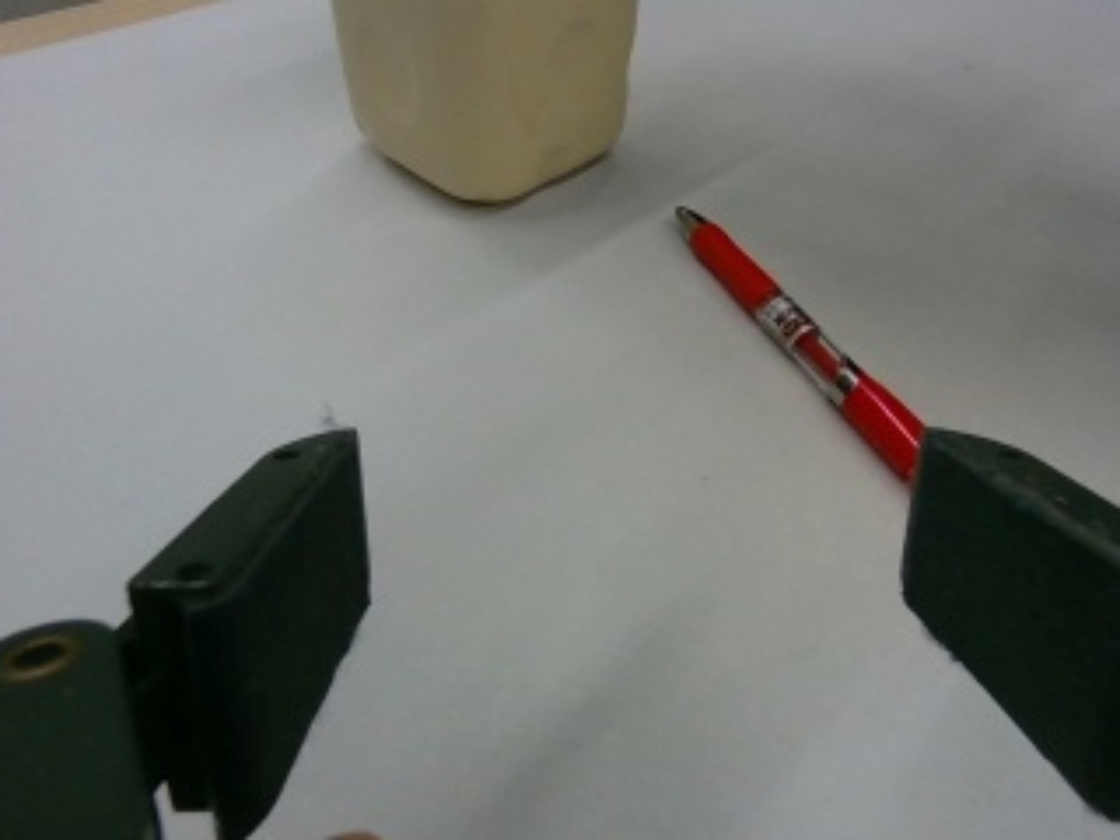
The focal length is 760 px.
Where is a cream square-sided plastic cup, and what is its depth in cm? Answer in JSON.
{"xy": [488, 78], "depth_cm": 22.8}
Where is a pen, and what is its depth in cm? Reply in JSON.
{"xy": [883, 421], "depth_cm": 20.0}
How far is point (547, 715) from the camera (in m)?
0.16
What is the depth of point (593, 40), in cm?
24.3
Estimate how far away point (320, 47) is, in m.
0.36
